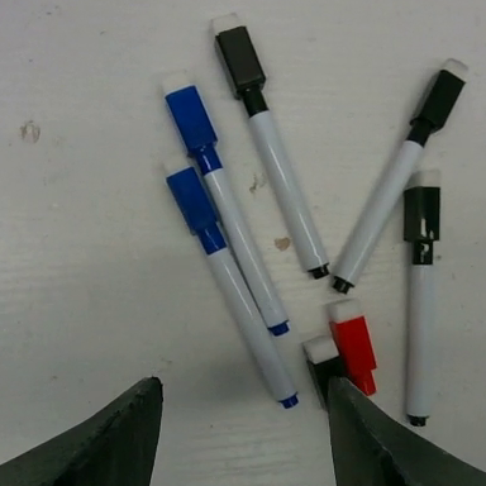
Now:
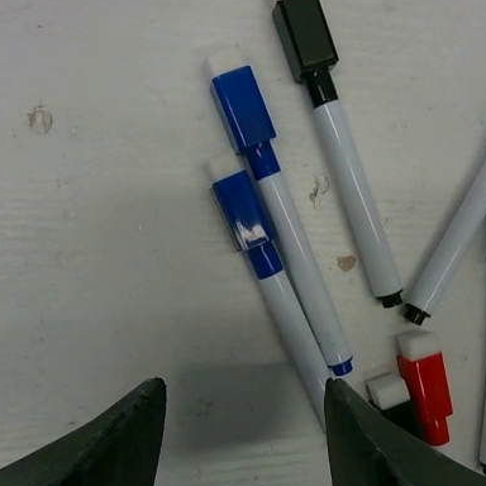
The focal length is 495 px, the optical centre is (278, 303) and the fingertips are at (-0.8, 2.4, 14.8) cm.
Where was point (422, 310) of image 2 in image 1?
[346, 281]
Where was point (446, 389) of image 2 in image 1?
[369, 346]
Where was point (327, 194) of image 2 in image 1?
[264, 187]
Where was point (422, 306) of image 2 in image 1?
[346, 278]
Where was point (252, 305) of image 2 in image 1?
[203, 279]
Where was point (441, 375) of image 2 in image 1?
[364, 334]
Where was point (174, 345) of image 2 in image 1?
[139, 312]
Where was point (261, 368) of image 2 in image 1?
[212, 331]
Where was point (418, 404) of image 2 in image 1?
[346, 359]
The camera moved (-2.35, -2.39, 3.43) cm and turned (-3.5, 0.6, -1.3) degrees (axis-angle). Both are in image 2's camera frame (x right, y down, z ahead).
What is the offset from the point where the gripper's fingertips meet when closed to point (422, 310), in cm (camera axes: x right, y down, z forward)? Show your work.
In image 1: (346, 281)
Lens distortion: small
Without the rotation = (346, 281) rotated by (3.5, -0.6, 1.3) degrees = (342, 252)
Parallax in x = 342 - 422 = -80 px
Pixels from centre = 342 - 278 = 64 px
Depth = (focal length * move right - pixels from centre * move ahead) / parallax = (495 * (-2.35) - 64 * 3.43) / (-80) = (-1163.25 - 219.52) / (-80) = -1382.77 / (-80) = 17.3 cm
Right of the camera = (x - centre x) * depth / focal length = (422 - 278) * 17.3 / 495 = 5.0 cm
Down from the camera = (y - centre y) * depth / focal length = (310 - 303) * 17.3 / 495 = 0.2 cm
Offset = (right, down, depth) - fingertips = (5.0, 0.2, 17.3) - (-0.8, 2.4, 14.8) = (5.8, -2.2, 2.5) cm
Between the fingers? no
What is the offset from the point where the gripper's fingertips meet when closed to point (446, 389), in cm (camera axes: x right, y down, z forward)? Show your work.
In image 1: (369, 346)
Lens distortion: small
Without the rotation = (369, 346) rotated by (3.5, -0.6, 1.3) degrees = (363, 318)
Parallax in x = 363 - 446 = -83 px
Pixels from centre = 363 - 278 = 85 px
Depth = (focal length * move right - pixels from centre * move ahead) / parallax = (495 * (-2.35) - 85 * 3.43) / (-83) = (-1163.25 - 291.55) / (-83) = -1454.8 / (-83) = 17.5 cm
Right of the camera = (x - centre x) * depth / focal length = (446 - 278) * 17.5 / 495 = 5.9 cm
Down from the camera = (y - centre y) * depth / focal length = (389 - 303) * 17.5 / 495 = 3.0 cm
Offset = (right, down, depth) - fingertips = (5.9, 3.0, 17.5) - (-0.8, 2.4, 14.8) = (6.7, 0.6, 2.7) cm
Between the fingers? no
